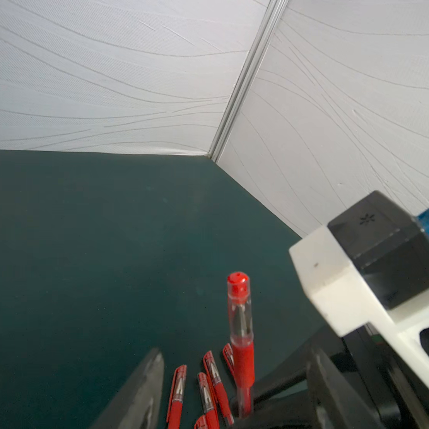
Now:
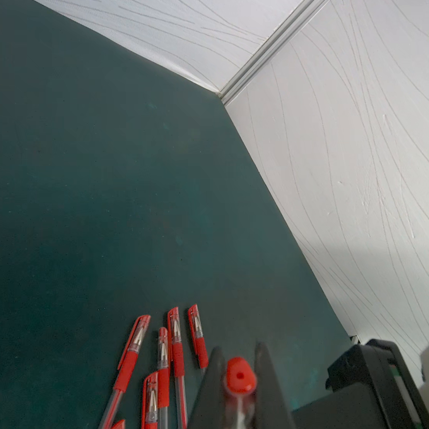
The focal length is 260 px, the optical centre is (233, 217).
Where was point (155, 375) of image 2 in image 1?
[203, 418]
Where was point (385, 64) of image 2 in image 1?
[335, 70]
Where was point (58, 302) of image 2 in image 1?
[103, 375]
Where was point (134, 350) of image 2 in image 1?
[178, 400]
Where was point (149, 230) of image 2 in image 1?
[169, 291]
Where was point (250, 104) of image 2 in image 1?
[236, 152]
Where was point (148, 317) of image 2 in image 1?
[185, 366]
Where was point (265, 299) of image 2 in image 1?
[301, 319]
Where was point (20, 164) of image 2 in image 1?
[53, 273]
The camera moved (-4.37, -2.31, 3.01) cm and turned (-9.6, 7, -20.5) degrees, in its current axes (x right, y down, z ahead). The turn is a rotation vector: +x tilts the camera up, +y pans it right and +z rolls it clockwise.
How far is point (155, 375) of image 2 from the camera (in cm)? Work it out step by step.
Match in image 1: (203, 418)
Lens distortion: small, but non-square pixels can throw off triangulation
Depth by eye ≈ 23.7 cm
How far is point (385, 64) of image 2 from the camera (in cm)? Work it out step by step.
Match in image 1: (335, 70)
Lens distortion: small, but non-square pixels can throw off triangulation
Depth by eye ≈ 57.1 cm
